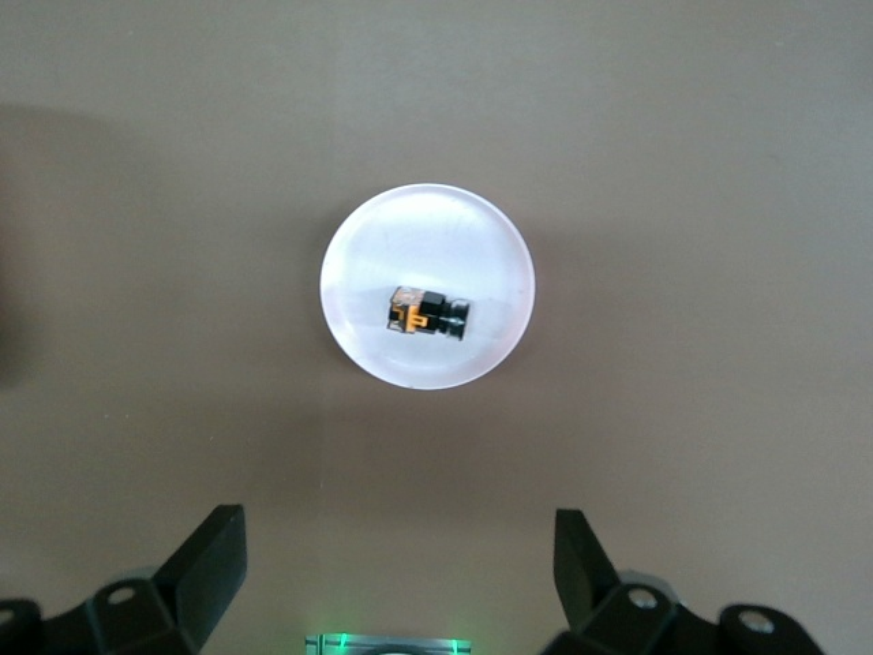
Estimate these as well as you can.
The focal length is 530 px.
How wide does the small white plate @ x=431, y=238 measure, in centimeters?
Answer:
18.6 cm
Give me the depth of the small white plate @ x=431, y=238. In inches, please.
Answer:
18.1 in
